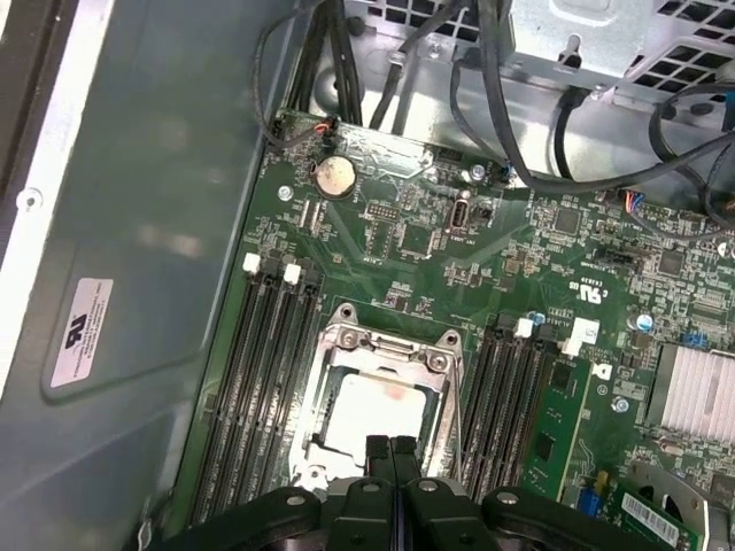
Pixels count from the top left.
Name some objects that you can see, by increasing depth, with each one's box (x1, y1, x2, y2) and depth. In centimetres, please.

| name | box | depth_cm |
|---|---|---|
| black cable | [478, 0, 735, 194] | 16.9 |
| black cable | [252, 0, 325, 148] | 20.1 |
| silver heatsink | [648, 344, 735, 443] | 22.1 |
| black cable | [649, 84, 735, 228] | 22.5 |
| black cable | [370, 0, 466, 130] | 23.0 |
| green expansion card | [167, 125, 735, 534] | 23.5 |
| black cable | [554, 86, 589, 180] | 24.5 |
| black cable | [705, 146, 735, 204] | 24.6 |
| black cable | [332, 0, 363, 126] | 24.7 |
| black cable | [328, 0, 353, 123] | 24.8 |
| black cable | [449, 59, 506, 165] | 25.2 |
| black cable | [286, 6, 325, 111] | 25.3 |

